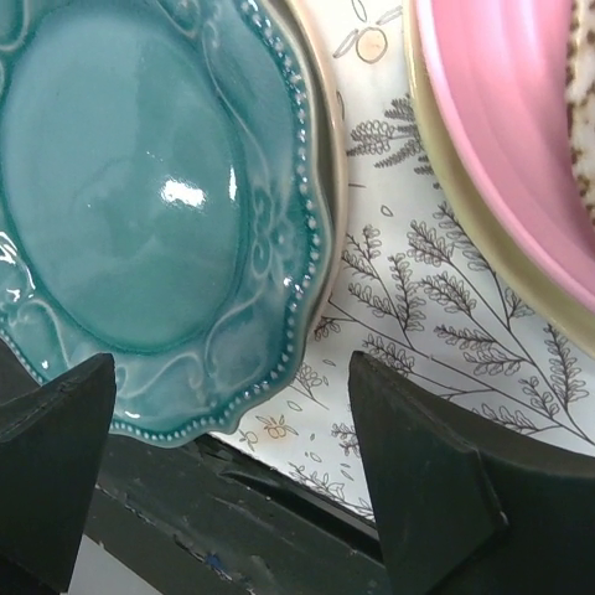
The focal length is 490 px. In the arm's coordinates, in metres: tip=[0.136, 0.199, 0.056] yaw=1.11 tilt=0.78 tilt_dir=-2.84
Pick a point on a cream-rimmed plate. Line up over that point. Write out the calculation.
Cream-rimmed plate: at (580, 325)
Spot straight below the gripper: (253, 351)
Offset right in the picture ~ 0.085 m
Offset up in the picture ~ 0.023 m
Picture right, in the arm's axes = (cos(yaw), sin(yaw)) = (cos(1.11), sin(1.11)) = (0.445, 0.896)
Picture up, in the arm's axes = (-sin(yaw), cos(yaw)) = (-0.896, 0.445)
Move = offset right * picture right + offset up * picture up = 0.085 * (0.445, 0.896) + 0.023 * (-0.896, 0.445) = (0.017, 0.086) m
New position = tip + move = (0.136, 0.199) + (0.017, 0.086) = (0.153, 0.285) m
Distance to move = sqrt(0.017**2 + 0.086**2) = 0.088 m
Lined up before moving (within 0.02 m)? 0.088 >= 0.02, so no
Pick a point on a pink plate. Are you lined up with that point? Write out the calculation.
Pink plate: at (492, 52)
Spot straight below the gripper: (253, 351)
Offset right in the picture ~ 0.056 m
Offset up in the picture ~ 0.085 m
Picture right, in the arm's axes = (cos(yaw), sin(yaw)) = (cos(1.11), sin(1.11)) = (0.445, 0.896)
Picture up, in the arm's axes = (-sin(yaw), cos(yaw)) = (-0.896, 0.445)
Move = offset right * picture right + offset up * picture up = 0.056 * (0.445, 0.896) + 0.085 * (-0.896, 0.445) = (-0.051, 0.088) m
New position = tip + move = (0.136, 0.199) + (-0.051, 0.088) = (0.085, 0.287) m
Distance to move = sqrt((-0.051)**2 + 0.088**2) = 0.102 m
Lined up (within 0.02 m)? 0.102 >= 0.02, so no
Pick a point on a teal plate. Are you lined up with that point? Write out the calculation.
Teal plate: at (124, 158)
Spot straight below the gripper: (253, 351)
Offset right in the picture ~ -0.066 m
Offset up in the picture ~ 0.058 m
Picture right, in the arm's axes = (cos(yaw), sin(yaw)) = (cos(1.11), sin(1.11)) = (0.445, 0.896)
Picture up, in the arm's axes = (-sin(yaw), cos(yaw)) = (-0.896, 0.445)
Move = offset right * picture right + offset up * picture up = -0.066 * (0.445, 0.896) + 0.058 * (-0.896, 0.445) = (-0.081, -0.033) m
New position = tip + move = (0.136, 0.199) + (-0.081, -0.033) = (0.055, 0.166) m
Distance to move = sqrt((-0.081)**2 + (-0.033)**2) = 0.087 m
Lined up (within 0.02 m)? 0.087 >= 0.02, so no
